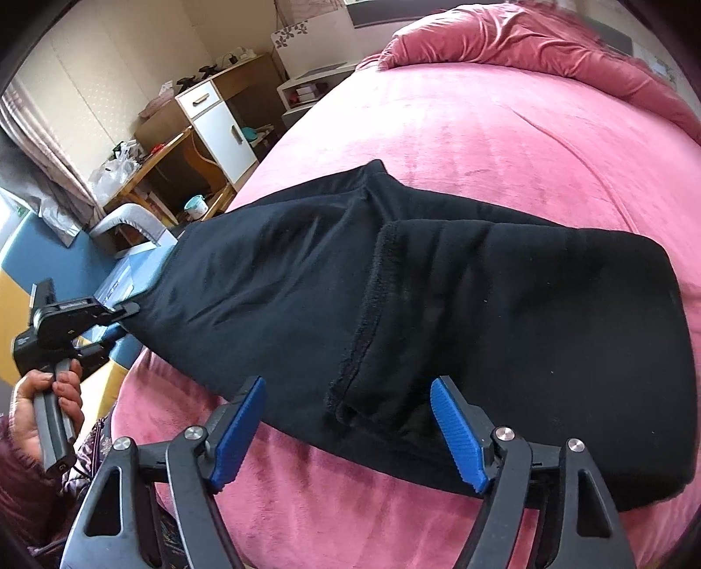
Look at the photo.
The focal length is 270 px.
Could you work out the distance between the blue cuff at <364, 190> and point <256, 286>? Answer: This photo doesn't show any blue cuff.
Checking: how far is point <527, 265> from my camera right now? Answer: Estimated at 13.6 centimetres.
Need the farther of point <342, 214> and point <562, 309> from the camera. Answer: Probably point <342, 214>.
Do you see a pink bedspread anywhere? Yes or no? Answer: Yes.
